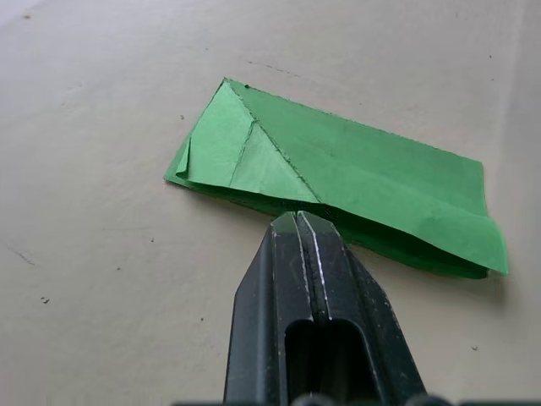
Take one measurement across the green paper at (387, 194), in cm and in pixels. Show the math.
Actual size ≈ 14.4 cm
Endpoints: (192, 130), (500, 232)
Apparent size = √((500 − 192)² + (232 − 130)²) = 324 px
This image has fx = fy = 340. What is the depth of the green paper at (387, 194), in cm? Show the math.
Depth = focal length × actual size / apparent size = 340 × 14.4 / 324 = 15.1 cm
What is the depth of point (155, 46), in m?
0.194
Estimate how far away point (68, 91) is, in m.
0.171
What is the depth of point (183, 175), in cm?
15.0
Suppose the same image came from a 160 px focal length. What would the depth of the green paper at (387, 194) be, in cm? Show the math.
Depth = focal length × actual size / apparent size = 160 × 14.4 / 324 = 7.1 cm
